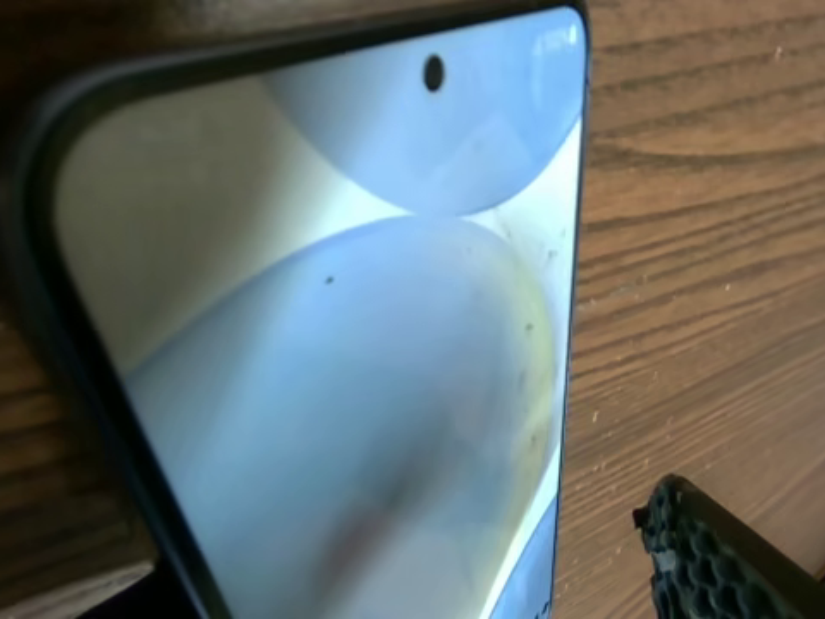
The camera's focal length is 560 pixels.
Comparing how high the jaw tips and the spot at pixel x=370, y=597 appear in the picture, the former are higher.
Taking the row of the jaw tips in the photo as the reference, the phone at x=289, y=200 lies above it.
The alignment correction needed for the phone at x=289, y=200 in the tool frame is 1.8cm left and 5.6cm up.
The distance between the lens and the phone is 6.2cm.
